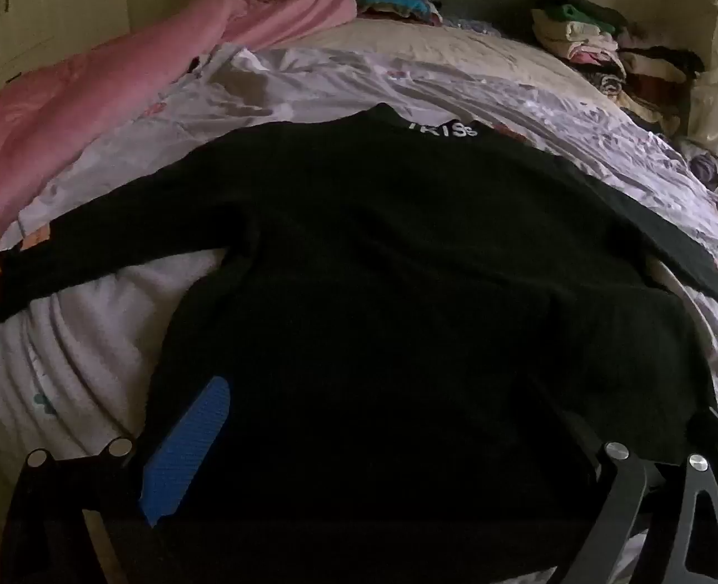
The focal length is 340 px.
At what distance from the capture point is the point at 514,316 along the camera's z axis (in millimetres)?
204

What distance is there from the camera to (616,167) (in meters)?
0.417

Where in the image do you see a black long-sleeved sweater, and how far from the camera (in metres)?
(395, 273), 0.222 metres

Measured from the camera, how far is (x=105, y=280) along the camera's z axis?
213 mm

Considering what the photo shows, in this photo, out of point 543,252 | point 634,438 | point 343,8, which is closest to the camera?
point 634,438

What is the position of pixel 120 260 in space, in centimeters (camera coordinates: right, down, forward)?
(-18.8, -2.4, 22.2)

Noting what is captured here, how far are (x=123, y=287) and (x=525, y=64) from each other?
1285mm

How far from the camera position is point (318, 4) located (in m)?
0.859

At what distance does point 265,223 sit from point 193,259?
61 mm

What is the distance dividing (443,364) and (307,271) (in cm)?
9.9

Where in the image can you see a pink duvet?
[61, 123]

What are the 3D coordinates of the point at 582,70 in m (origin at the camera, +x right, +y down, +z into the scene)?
(1.073, -1.060, 1.125)

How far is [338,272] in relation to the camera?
0.217m

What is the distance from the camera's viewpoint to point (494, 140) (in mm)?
367

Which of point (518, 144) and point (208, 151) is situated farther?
point (518, 144)

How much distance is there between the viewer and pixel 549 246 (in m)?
0.264

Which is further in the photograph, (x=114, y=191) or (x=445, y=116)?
(x=445, y=116)

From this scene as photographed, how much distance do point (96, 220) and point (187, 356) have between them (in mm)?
214

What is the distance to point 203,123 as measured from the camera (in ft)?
1.146
